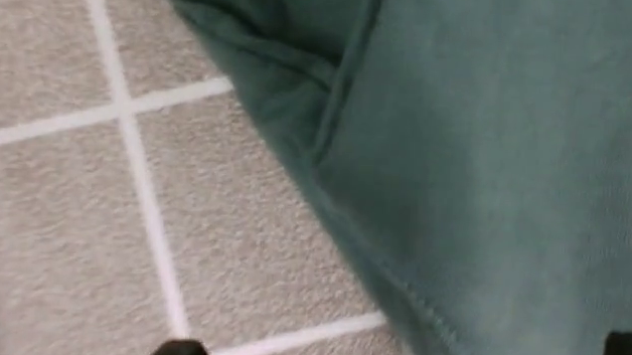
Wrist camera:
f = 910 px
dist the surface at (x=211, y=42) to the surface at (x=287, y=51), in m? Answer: 0.013 meters.
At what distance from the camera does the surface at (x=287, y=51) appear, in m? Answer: 0.158 meters.
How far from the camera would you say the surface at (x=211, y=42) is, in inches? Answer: 6.3 inches.
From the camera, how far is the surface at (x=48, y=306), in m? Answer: 0.170 meters.
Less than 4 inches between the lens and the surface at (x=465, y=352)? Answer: No.
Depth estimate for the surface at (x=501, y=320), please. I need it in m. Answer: 0.169 meters.
